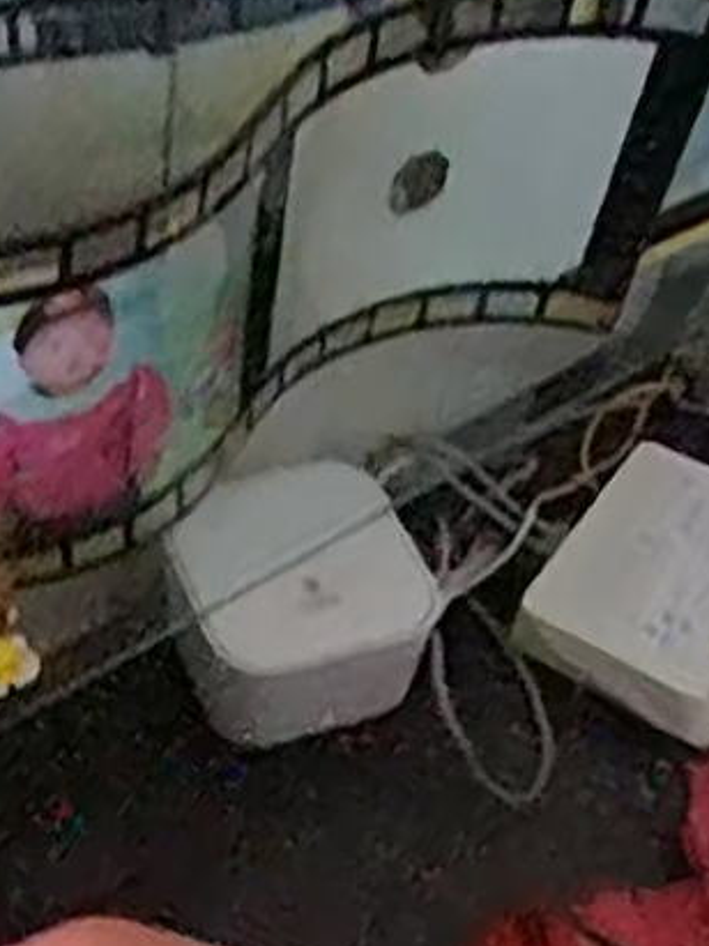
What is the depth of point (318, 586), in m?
0.680
